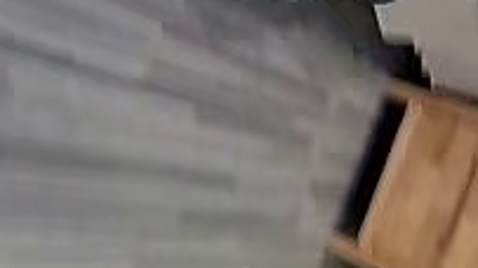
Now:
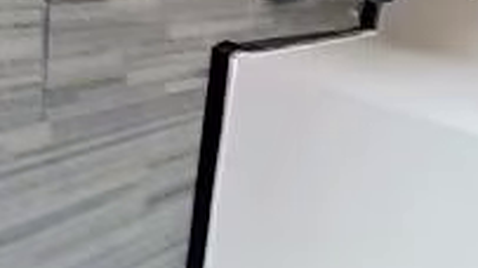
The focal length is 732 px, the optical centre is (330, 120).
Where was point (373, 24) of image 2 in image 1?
out of view
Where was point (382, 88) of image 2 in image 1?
out of view
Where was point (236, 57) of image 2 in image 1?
out of view
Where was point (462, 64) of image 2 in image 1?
out of view
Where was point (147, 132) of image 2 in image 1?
out of view
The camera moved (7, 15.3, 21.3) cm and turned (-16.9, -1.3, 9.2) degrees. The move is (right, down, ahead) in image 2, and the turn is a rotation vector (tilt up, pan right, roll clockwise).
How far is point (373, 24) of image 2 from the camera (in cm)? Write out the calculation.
In image 1: out of view, so can't triangulate
Estimated depth ~ 152.1 cm
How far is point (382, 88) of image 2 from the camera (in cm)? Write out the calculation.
In image 1: out of view, so can't triangulate
Estimated depth ~ 112.4 cm
